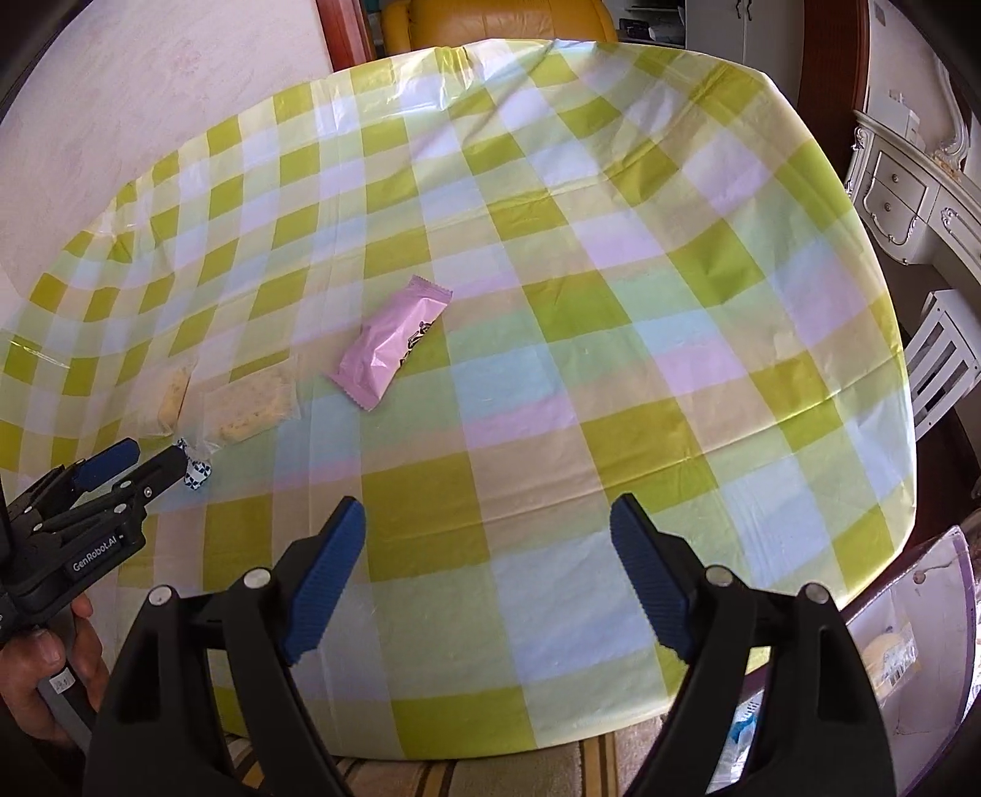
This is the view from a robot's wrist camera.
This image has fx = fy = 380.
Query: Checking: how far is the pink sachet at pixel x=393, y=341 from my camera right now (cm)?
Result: About 20.5 cm from the camera.
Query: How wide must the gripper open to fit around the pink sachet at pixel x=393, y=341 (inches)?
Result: That'd be about 1.2 in.
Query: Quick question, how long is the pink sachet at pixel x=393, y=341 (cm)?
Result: Roughly 8.2 cm.
